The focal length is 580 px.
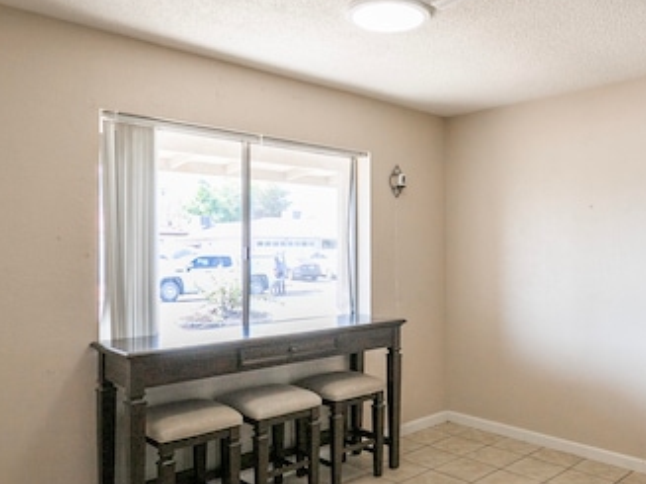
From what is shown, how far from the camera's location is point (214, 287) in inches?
136

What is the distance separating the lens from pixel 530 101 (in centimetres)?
403

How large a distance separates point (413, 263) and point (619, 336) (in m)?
1.54

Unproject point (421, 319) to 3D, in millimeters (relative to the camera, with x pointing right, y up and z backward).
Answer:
(779, -598, -4468)

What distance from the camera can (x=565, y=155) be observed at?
3.83m

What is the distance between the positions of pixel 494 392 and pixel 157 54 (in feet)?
10.5

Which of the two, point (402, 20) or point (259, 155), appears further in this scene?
point (259, 155)

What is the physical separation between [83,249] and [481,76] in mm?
2414

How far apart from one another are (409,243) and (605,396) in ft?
5.61

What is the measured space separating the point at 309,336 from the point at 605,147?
225 centimetres

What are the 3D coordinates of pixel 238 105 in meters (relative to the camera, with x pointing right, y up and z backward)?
(-0.48, 0.79, -3.47)

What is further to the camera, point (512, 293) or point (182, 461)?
point (512, 293)

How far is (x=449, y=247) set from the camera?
462 cm

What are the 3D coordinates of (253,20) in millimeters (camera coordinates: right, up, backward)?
(-310, 1032, -2769)

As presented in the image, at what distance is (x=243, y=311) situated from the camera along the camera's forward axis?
3.58 m

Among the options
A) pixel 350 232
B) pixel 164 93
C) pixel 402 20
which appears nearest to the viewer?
pixel 402 20

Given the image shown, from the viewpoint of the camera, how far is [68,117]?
289cm

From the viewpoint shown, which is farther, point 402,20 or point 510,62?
point 510,62

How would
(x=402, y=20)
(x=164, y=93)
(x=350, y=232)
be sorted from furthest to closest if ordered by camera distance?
(x=350, y=232)
(x=164, y=93)
(x=402, y=20)

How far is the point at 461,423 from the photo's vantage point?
4500 millimetres

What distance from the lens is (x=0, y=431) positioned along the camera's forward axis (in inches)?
106

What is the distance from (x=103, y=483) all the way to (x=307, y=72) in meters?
2.45

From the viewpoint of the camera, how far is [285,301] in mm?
3820
